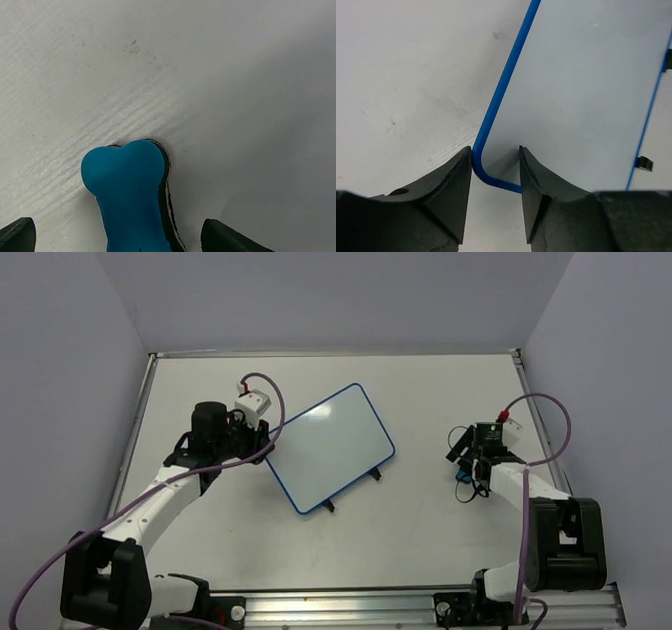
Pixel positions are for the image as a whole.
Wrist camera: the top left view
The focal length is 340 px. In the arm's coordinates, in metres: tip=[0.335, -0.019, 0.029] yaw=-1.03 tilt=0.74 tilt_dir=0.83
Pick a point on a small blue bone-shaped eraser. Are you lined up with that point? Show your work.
Small blue bone-shaped eraser: at (133, 231)
Spot straight below the gripper: (111, 220)
Offset right in the image ≈ 0.010 m
Offset up in the image ≈ -0.005 m
Image right, in the arm's axes = (cos(yaw), sin(yaw)) = (cos(-1.03), sin(-1.03)) = (0.515, -0.857)
Image up, in the arm's axes = (-sin(yaw), cos(yaw)) = (0.857, 0.515)
Move = offset right × image right + offset up × image up = 0.010 × (0.515, -0.857) + (-0.005) × (0.857, 0.515) = (0.001, -0.011) m
Goal = tip + move = (0.335, -0.019) + (0.001, -0.011) = (0.336, -0.030) m
Length of the move = √(0.001² + (-0.011)²) = 0.011 m
Lined up (within 0.02 m)? 0.011 < 0.02, so yes
